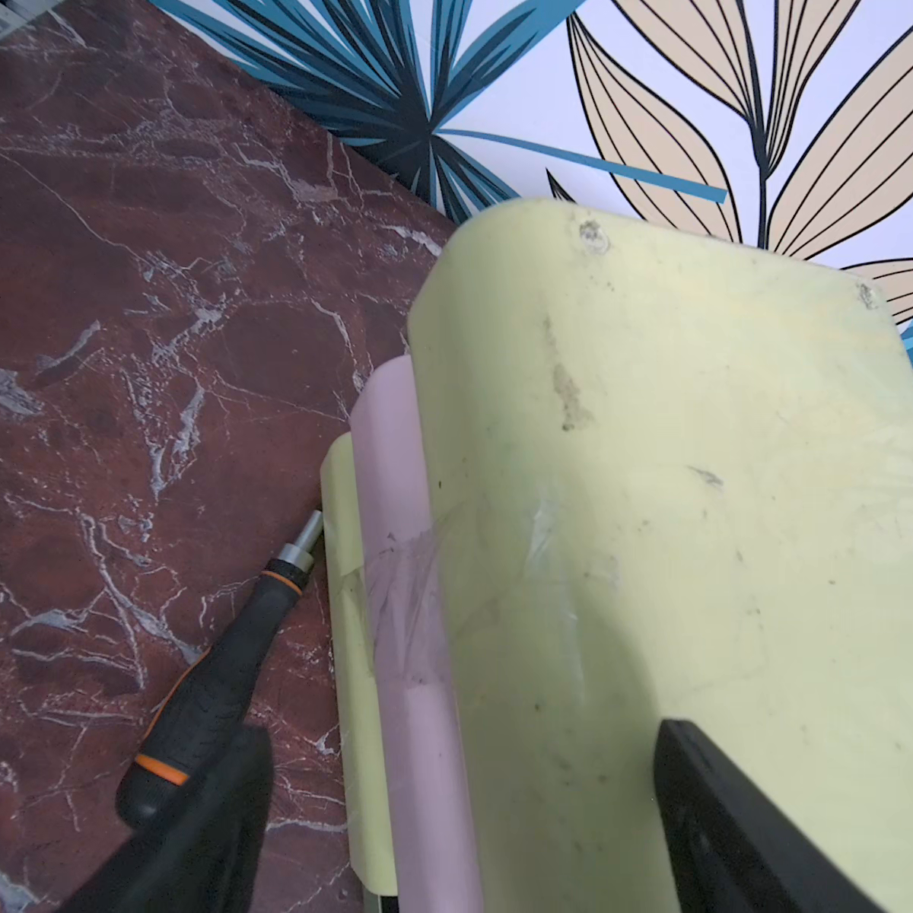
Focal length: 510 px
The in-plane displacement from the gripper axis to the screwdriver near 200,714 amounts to 118 mm left and 116 mm down.
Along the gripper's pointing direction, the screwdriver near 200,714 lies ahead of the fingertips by 95 mm.
